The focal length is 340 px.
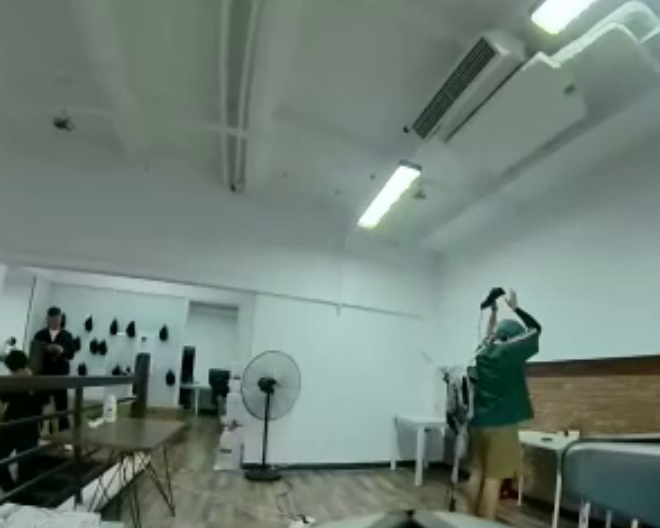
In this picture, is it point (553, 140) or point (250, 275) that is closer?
point (553, 140)

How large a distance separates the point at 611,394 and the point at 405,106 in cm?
282.3

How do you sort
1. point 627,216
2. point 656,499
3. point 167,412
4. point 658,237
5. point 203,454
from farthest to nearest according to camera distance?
1. point 167,412
2. point 203,454
3. point 627,216
4. point 658,237
5. point 656,499

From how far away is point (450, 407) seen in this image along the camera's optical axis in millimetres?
2242

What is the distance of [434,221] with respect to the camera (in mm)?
4021

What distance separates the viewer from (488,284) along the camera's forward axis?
3.44 metres

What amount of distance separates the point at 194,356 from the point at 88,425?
4086 mm

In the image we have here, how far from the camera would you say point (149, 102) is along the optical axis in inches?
124.99

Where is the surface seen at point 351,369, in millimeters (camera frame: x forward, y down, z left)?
(3961, 1270, -235)

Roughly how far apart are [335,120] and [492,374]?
2.51 metres

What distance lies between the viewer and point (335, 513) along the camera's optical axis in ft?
7.33

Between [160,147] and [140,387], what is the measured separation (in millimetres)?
2639

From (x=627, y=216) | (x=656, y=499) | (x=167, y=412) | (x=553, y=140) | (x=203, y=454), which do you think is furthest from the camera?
(x=167, y=412)

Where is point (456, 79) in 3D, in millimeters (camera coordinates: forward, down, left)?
(1751, -1052, -652)

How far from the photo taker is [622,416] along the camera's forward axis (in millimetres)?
1706

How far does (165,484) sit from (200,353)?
3.22 meters

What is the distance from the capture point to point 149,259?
3864mm

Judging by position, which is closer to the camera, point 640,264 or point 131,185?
point 640,264

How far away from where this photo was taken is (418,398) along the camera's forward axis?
4000 mm

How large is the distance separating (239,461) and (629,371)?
3.93 meters

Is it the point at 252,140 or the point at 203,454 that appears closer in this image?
the point at 252,140

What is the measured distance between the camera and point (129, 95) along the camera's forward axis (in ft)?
10.03

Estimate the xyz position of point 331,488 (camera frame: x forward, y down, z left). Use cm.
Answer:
(283.7, 215.8, 6.4)
